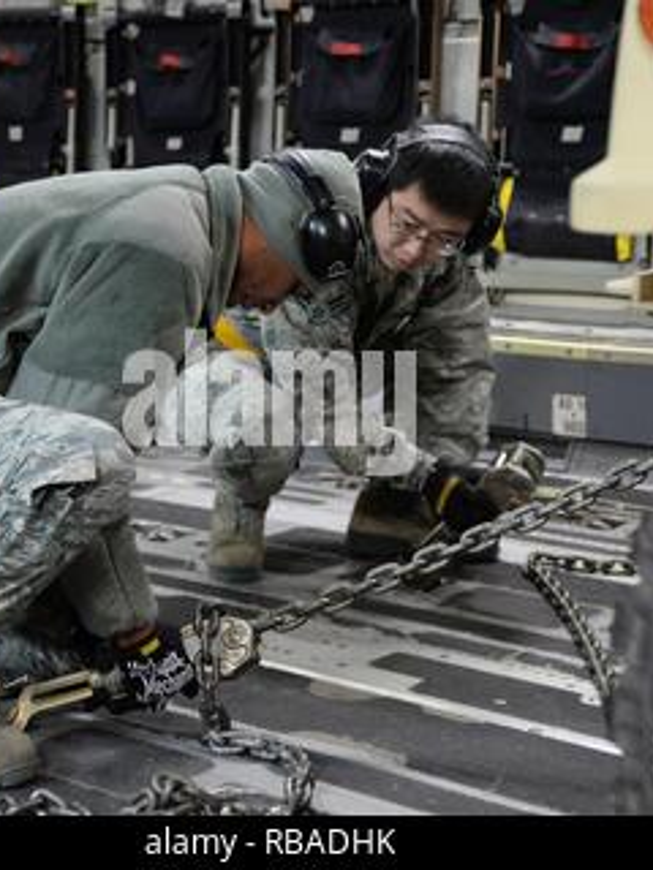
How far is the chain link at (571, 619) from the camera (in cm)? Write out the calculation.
Endpoints: (604, 558), (604, 705)
Real span ≈ 28.4 cm
Span in the image = 705 - 558 = 147 px
Focal length ≈ 1360 px
Depth = focal length × real span / span in the image = 1360 × 28.4 / 147 = 262.7 cm
